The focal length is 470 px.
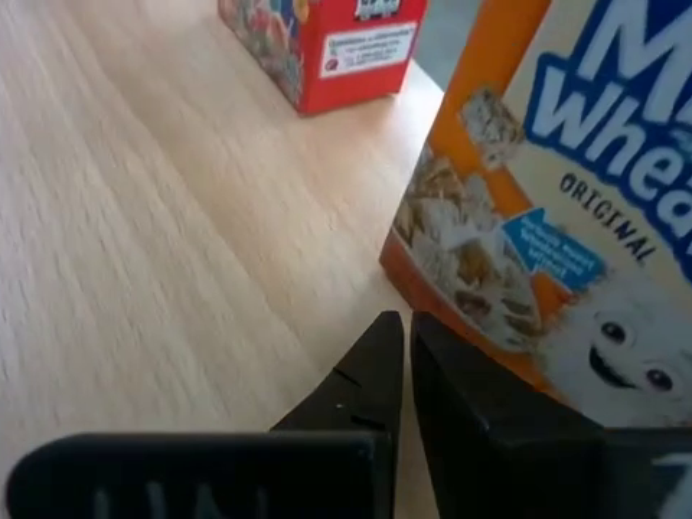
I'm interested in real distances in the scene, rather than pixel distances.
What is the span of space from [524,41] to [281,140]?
9.9 cm

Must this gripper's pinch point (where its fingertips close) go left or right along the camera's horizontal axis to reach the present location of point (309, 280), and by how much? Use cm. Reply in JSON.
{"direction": "left", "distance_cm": 2.6}

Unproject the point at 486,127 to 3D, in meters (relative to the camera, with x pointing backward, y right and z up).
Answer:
(-0.080, 0.024, 0.023)

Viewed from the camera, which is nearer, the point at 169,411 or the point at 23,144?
the point at 169,411

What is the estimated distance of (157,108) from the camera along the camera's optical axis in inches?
6.01

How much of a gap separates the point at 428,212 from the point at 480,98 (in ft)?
0.095

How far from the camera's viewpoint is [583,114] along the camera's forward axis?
0.064 m

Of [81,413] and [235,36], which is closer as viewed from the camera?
[81,413]

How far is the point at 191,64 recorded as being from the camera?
169mm

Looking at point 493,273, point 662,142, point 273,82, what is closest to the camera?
point 662,142

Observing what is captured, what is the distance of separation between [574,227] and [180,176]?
108 millimetres

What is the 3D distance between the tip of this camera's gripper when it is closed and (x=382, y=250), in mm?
30

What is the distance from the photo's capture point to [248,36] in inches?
6.82

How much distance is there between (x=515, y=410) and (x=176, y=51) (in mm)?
167

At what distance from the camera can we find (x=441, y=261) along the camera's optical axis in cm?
10.4

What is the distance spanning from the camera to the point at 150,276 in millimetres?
118

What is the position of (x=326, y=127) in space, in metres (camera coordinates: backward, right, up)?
(-0.162, -0.006, 0.045)

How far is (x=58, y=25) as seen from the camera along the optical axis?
0.168 meters

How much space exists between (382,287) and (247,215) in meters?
0.043

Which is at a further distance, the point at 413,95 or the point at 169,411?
the point at 413,95

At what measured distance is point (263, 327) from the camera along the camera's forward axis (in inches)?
4.54

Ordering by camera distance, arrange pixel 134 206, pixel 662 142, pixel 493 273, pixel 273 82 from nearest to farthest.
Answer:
1. pixel 662 142
2. pixel 493 273
3. pixel 134 206
4. pixel 273 82

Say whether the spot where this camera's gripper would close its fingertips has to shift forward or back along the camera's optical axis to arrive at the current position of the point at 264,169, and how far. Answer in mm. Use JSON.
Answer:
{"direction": "forward", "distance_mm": 38}

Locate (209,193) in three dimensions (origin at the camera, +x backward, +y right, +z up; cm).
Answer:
(-13.7, -3.9, 1.9)

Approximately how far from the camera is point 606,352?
7.7 cm

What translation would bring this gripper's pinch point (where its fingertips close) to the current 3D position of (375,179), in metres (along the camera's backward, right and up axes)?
(-0.043, -0.007, 0.044)

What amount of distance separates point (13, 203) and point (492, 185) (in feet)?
0.387
